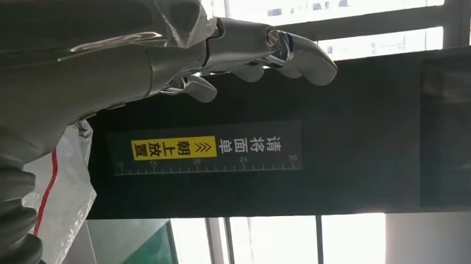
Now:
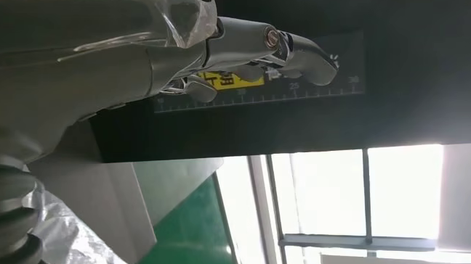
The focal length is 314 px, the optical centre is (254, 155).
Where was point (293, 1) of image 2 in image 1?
[244, 91]
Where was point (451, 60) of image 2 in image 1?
[368, 147]
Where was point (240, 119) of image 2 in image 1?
[195, 185]
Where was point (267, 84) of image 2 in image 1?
[220, 156]
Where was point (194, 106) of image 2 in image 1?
[153, 171]
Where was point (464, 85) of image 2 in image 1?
[379, 167]
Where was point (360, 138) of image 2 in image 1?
[299, 206]
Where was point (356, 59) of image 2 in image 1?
[295, 141]
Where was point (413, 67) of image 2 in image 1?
[340, 150]
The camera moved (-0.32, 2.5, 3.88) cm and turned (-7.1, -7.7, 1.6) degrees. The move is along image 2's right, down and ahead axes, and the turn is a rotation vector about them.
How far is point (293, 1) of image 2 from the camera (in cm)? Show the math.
Match in image 1: (244, 91)
Lens distortion: small
Without the rotation = (244, 91) rotated by (7.1, 7.7, -1.6) degrees = (284, 48)
Disparity in y = 48 - 1 = 47 px
Pixels from centre = 48 - 155 = -107 px
Depth = (focal length * move down - pixels from centre * move ahead) / disparity = (314 * 2.5 - (-107) * 3.88) / 47 = (785 - (-415.16)) / 47 = 1200.16 / 47 = 25.5 cm
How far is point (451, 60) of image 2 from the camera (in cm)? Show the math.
Match in image 1: (368, 147)
Lens distortion: small
Without the rotation = (368, 147) rotated by (7.1, 7.7, -1.6) degrees = (419, 102)
Disparity in y = 102 - 60 = 42 px
Pixels from centre = 102 - 155 = -53 px
Depth = (focal length * move down - pixels from centre * move ahead) / disparity = (314 * 2.5 - (-53) * 3.88) / 42 = (785 - (-205.64)) / 42 = 990.64 / 42 = 23.6 cm
